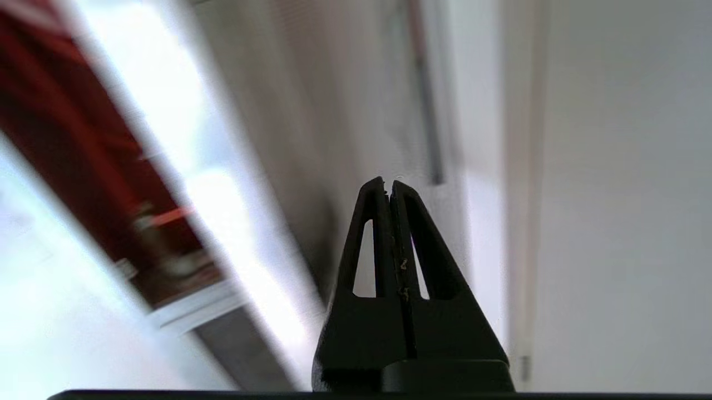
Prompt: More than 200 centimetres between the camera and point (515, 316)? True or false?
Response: False.

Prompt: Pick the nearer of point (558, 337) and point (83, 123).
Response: Point (83, 123).

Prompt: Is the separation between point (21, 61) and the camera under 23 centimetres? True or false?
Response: False.

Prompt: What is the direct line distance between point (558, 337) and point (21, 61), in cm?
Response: 104.3 centimetres.

